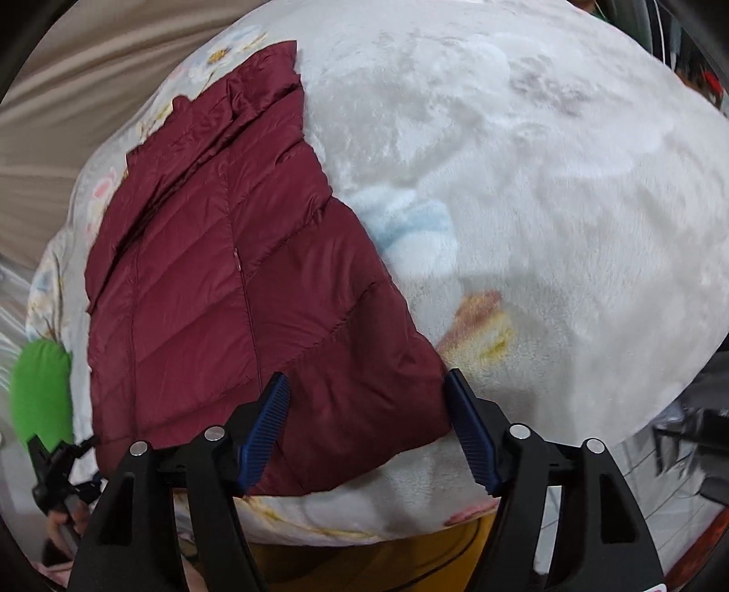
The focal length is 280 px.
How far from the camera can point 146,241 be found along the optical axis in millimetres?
236

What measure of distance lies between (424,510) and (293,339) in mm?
115

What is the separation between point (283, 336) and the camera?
0.148 metres

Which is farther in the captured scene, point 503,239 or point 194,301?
point 194,301

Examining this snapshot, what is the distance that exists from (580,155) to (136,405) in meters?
0.398

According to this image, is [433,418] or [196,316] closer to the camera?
[433,418]

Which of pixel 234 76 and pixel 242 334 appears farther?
pixel 234 76

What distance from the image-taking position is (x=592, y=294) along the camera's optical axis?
0.338ft

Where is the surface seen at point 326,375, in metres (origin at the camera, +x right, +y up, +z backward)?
(-0.017, -0.034, -0.131)

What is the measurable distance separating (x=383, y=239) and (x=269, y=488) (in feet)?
0.520

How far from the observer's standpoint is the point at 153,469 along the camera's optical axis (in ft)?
0.182

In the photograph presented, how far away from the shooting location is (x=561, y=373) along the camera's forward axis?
0.103 metres

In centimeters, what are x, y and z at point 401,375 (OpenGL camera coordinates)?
(1.6, -2.9, -11.2)

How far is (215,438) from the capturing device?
0.070 metres

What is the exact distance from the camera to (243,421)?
82 mm

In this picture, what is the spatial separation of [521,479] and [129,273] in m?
0.364

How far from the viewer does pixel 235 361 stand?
6.18 inches

